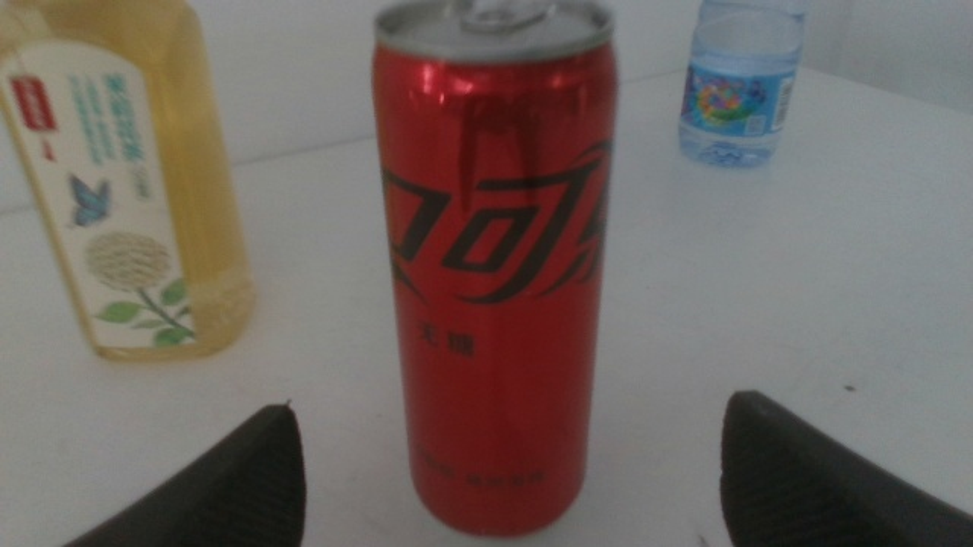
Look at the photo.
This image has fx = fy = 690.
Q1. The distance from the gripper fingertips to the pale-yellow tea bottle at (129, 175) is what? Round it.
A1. I'd put it at 17 cm.

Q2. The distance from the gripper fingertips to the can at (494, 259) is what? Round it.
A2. I'd put it at 4 cm.

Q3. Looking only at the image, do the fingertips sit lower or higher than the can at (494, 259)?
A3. In the image, the fingertips appear lower than the can at (494, 259).

